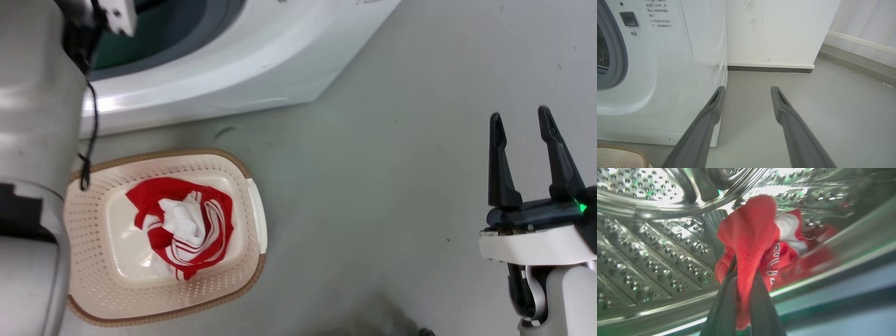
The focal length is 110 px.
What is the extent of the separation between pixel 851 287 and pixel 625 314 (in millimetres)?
219

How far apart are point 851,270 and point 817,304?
1.62 inches

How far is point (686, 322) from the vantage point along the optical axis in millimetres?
128

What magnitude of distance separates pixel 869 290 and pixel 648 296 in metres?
0.227

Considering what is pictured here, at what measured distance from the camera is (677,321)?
0.128 metres

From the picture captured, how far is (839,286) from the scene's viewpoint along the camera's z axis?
97 millimetres

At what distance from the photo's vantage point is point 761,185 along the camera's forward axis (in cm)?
31.8

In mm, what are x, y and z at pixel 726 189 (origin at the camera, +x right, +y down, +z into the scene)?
(-55, -172, 328)

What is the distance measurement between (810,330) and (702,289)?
0.455ft

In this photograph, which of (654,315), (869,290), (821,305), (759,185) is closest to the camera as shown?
(869,290)

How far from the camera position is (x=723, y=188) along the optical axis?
1.062 ft

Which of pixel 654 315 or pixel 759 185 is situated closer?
pixel 654 315

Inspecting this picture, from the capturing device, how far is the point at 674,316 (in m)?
0.131

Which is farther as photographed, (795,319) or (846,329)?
(795,319)

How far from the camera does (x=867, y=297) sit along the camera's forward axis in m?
0.082

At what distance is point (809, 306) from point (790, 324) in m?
0.026

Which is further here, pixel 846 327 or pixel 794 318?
pixel 794 318

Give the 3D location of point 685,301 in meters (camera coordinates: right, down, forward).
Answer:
(-0.078, 0.068, 0.149)

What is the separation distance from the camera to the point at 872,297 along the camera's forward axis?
0.079 m

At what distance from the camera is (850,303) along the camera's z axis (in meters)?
0.088

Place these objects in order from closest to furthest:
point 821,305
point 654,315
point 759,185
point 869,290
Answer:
point 869,290, point 821,305, point 654,315, point 759,185

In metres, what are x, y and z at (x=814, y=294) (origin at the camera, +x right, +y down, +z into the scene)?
(0.065, 0.042, 0.107)
